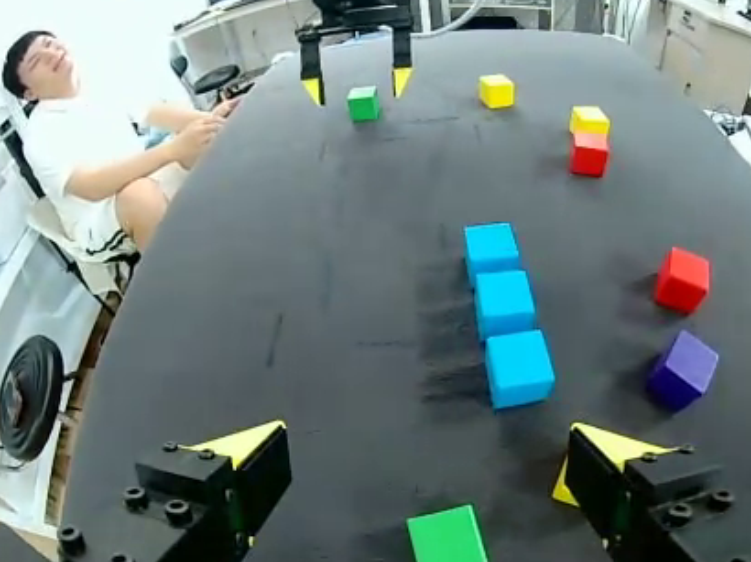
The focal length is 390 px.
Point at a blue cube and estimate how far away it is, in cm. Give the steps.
Location: (504, 302)
Edges: (477, 307), (533, 301)
Apparent span = sqrt((533 - 477)**2 + (307 - 301)**2) = 56 px
Real span ~ 3.2 cm
Distance from the camera = focal length * real span / apparent span = 390 * 3.2 / 56 = 22.3 cm
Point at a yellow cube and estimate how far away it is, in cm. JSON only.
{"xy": [495, 88], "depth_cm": 38.4}
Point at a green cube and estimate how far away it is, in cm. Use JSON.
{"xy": [447, 537], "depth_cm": 14.3}
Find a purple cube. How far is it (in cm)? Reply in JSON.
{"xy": [684, 372], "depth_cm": 17.3}
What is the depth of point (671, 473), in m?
0.063
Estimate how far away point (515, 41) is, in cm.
55.7
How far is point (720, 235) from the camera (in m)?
0.266
